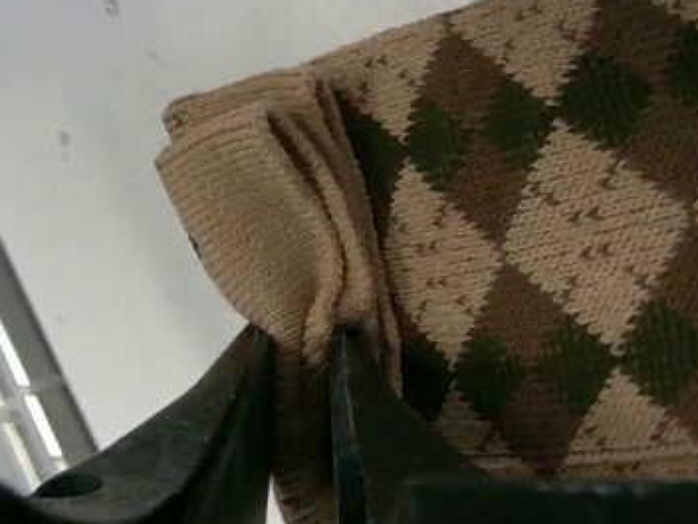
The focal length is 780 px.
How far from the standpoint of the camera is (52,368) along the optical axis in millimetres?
229

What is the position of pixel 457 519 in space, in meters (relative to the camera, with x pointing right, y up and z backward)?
(0.005, -0.011, -0.034)

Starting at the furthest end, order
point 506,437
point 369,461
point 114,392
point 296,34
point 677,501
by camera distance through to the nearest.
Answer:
point 114,392
point 296,34
point 506,437
point 369,461
point 677,501

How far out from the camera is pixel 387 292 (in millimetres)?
142

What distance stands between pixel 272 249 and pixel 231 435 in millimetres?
49

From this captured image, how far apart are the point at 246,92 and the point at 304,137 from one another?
14mm

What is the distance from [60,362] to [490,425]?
0.448 ft

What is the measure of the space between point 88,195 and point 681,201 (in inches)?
5.82

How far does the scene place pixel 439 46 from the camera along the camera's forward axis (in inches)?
5.25

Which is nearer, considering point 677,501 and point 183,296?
point 677,501

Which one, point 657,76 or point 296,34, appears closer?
point 657,76

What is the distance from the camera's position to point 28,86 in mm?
213

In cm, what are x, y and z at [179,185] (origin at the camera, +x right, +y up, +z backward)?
(-3.0, 1.4, -13.9)

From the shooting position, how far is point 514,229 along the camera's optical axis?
5.07 inches

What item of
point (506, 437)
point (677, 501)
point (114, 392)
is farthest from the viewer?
point (114, 392)

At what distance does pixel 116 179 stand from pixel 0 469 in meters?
0.11

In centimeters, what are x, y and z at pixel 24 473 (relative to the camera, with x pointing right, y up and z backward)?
(-9.9, -6.4, -23.6)

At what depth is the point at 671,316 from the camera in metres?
0.12

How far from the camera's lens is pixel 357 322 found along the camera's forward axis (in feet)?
0.45

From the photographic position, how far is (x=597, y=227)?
0.397ft

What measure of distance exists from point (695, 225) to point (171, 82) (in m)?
0.12

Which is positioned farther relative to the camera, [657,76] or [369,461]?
[657,76]

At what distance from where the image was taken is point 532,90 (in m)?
0.12
